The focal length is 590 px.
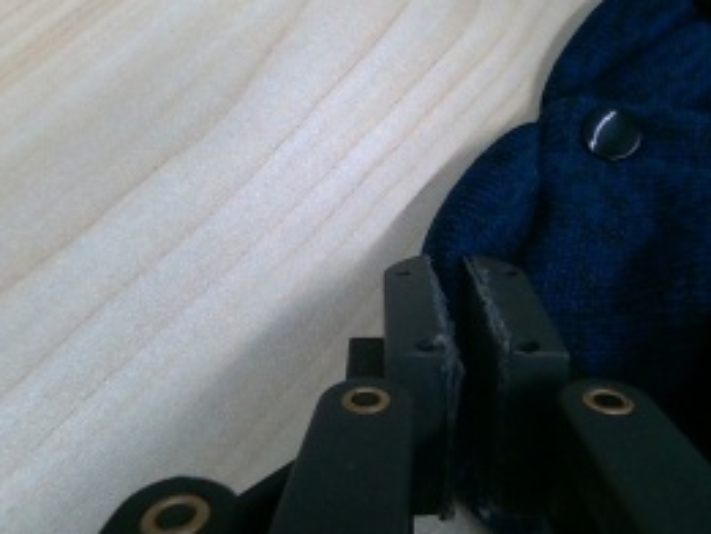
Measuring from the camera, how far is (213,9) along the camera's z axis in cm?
14.0

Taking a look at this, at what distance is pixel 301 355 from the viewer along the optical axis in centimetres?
11.5

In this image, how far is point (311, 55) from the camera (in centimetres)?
14.0

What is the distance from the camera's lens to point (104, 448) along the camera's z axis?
0.105 m

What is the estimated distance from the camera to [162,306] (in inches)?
4.53

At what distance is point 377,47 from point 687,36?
0.077m

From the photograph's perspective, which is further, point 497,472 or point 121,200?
point 121,200

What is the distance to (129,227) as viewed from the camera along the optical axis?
0.392 feet

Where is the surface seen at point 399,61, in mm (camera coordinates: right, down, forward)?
(11, -50, 142)

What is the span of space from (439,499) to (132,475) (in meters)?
0.056

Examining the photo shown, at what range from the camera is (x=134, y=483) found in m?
0.104

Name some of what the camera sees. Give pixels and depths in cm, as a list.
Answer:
- small round snap button (611, 134): 10.6 cm

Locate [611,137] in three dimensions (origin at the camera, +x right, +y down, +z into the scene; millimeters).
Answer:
(47, -24, 106)

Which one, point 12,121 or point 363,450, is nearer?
point 363,450

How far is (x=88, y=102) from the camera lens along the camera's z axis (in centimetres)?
12.8

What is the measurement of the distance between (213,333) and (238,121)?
0.156 feet

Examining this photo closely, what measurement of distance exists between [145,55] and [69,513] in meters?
0.093

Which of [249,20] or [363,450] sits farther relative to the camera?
[249,20]
